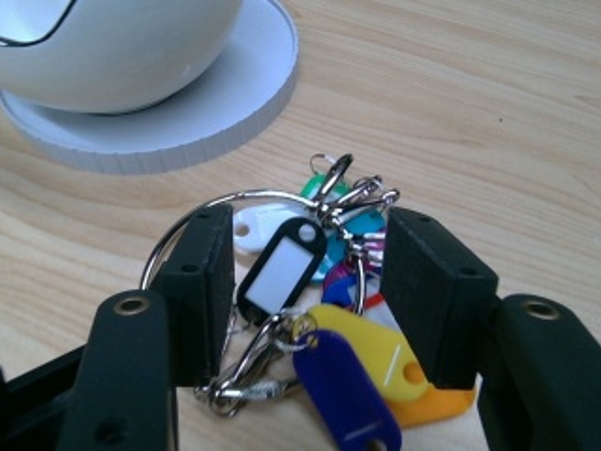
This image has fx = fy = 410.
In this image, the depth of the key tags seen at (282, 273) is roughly 6.3in.
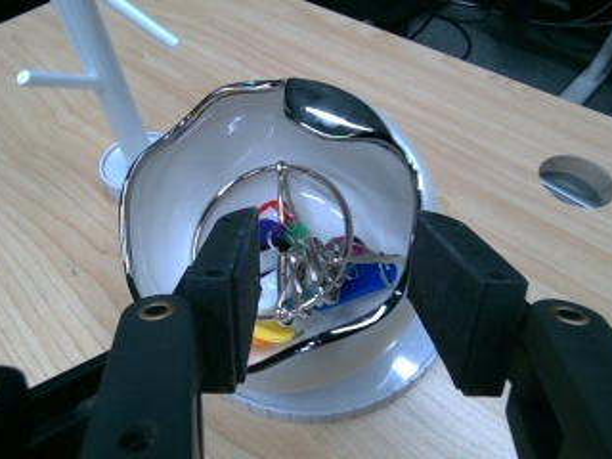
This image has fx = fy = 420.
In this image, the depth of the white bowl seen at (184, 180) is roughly 8.1in.
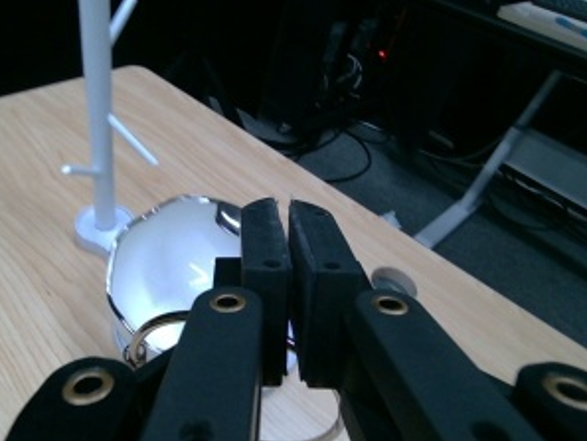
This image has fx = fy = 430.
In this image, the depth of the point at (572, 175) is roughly 59.2in.
